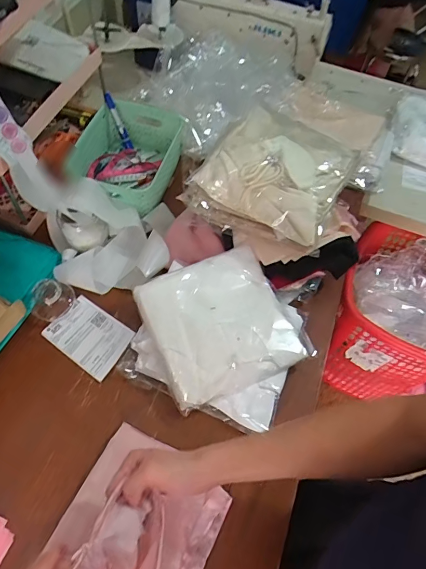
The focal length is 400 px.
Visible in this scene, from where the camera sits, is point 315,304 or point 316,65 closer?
point 315,304

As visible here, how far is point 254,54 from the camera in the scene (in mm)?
1057

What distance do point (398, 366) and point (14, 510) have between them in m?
0.998

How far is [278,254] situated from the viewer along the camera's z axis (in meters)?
0.743

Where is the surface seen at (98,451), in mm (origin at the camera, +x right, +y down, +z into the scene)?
(-180, 263, 637)

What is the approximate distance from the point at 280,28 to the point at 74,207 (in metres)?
0.706

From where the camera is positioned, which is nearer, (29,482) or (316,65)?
(29,482)

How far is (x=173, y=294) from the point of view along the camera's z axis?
0.699 metres

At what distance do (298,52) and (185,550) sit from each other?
1115 millimetres

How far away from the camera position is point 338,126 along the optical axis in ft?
3.179

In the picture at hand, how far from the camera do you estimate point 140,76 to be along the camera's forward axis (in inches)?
47.46

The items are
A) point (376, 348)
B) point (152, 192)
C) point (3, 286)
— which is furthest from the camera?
point (376, 348)

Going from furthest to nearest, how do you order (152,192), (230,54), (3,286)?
1. (230,54)
2. (152,192)
3. (3,286)

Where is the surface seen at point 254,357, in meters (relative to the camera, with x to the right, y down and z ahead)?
(0.070, 0.121, 0.674)

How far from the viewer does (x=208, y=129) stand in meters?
0.910

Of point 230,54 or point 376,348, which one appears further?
point 376,348

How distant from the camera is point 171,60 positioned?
0.997m

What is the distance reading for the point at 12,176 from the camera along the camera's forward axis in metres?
0.707

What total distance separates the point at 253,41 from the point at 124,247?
26.10 inches

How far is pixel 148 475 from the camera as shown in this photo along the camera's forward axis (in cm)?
43.4

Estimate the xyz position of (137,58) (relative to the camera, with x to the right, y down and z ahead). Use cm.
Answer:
(-22.1, -65.9, 117.9)

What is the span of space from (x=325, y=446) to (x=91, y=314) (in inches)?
19.27

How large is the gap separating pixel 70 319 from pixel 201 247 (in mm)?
283
